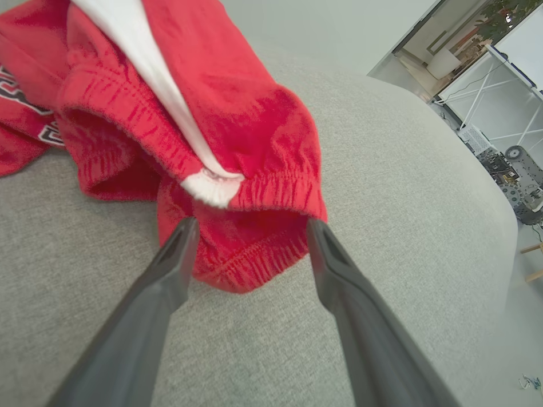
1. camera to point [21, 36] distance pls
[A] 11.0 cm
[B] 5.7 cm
[A] 11.0 cm
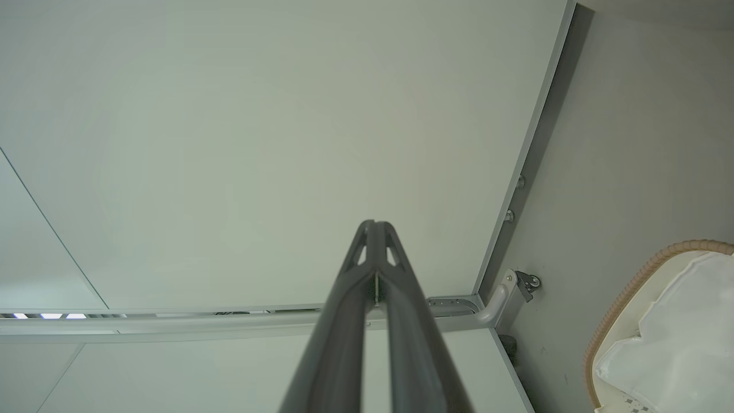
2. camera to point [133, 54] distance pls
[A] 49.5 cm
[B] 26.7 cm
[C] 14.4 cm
[A] 49.5 cm
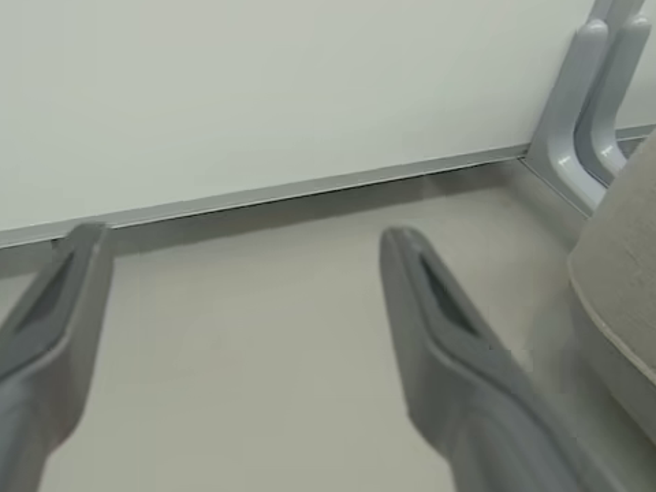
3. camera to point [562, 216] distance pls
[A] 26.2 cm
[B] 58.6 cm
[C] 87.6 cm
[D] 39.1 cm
[C] 87.6 cm
